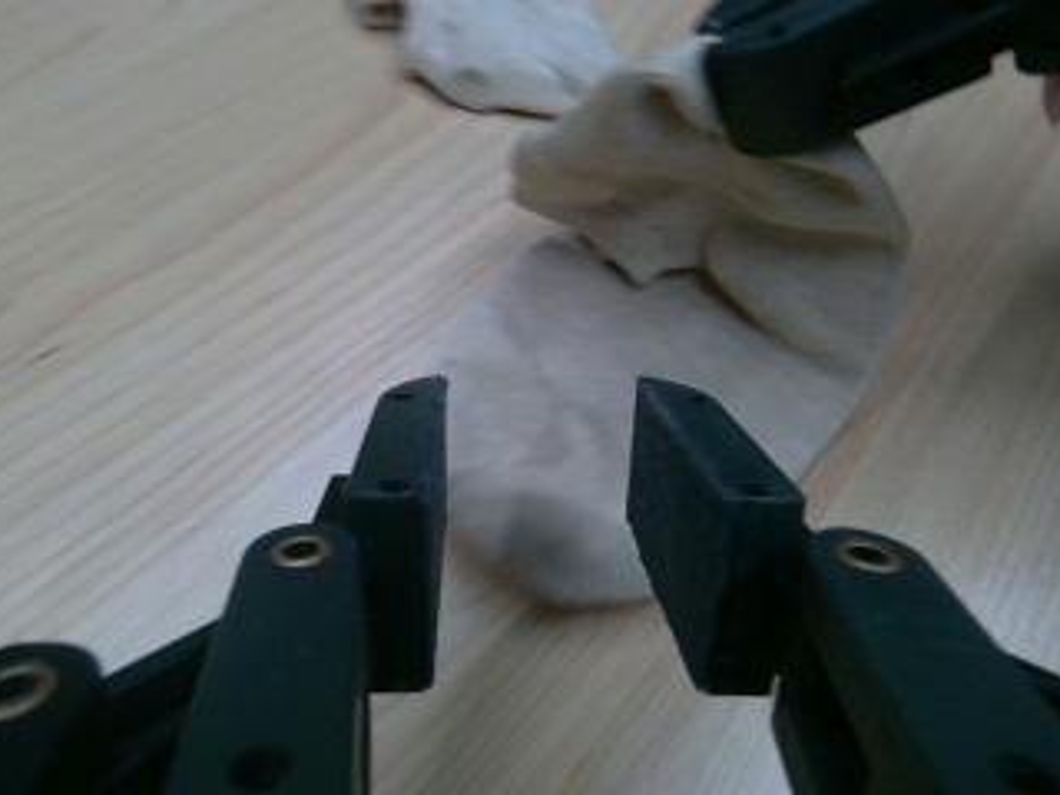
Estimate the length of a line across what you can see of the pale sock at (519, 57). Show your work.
True size ~ 6.8 cm
Edges: (405, 57), (614, 57)
Size in pixels = 614 - 405 = 209 px
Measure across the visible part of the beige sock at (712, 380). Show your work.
True size ~ 8.3 cm
Edges: (526, 255), (817, 451)
Size in pixels = sqrt((817 - 526)**2 + (451 - 255)**2) = 351 px
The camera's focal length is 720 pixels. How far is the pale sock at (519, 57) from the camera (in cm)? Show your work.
Depth = focal length * true size / size in pixels = 720 * 6.8 / 209 = 23.4 cm
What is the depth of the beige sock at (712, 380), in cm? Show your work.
Depth = focal length * true size / size in pixels = 720 * 8.3 / 351 = 17.0 cm
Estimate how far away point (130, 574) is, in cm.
13.7
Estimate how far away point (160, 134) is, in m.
0.213
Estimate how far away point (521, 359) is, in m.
0.165
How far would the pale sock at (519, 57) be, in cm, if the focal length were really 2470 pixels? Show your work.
Depth = focal length * true size / size in pixels = 2470 * 6.8 / 209 = 80.4 cm
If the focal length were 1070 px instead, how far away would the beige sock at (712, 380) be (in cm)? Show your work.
Depth = focal length * true size / size in pixels = 1070 * 8.3 / 351 = 25.3 cm
